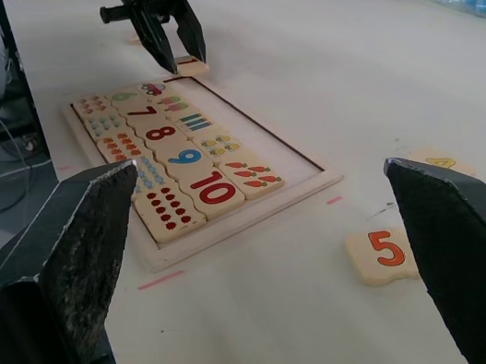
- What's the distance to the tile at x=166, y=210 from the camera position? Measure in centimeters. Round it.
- About 19 cm.
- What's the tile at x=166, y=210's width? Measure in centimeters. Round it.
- About 3 cm.
